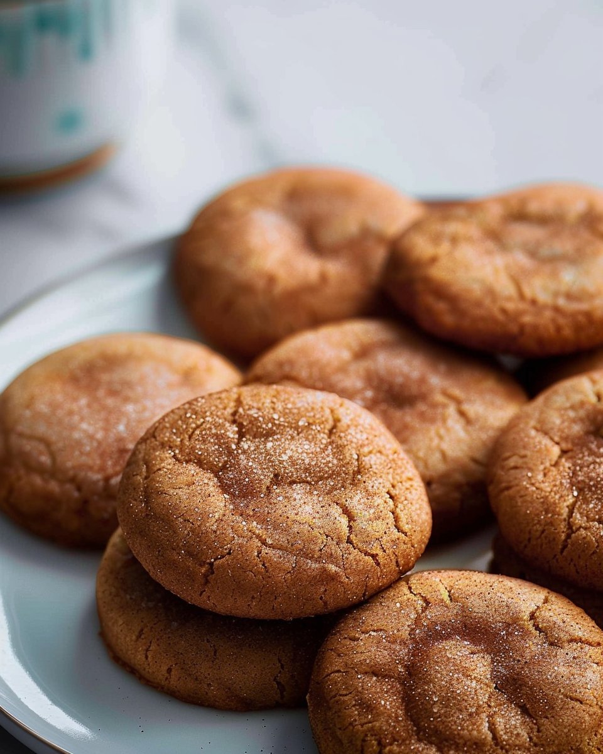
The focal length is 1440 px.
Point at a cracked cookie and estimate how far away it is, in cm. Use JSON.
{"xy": [271, 502], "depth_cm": 33.6}
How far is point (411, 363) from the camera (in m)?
0.41
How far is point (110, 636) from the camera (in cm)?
35.7
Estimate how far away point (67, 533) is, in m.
0.39
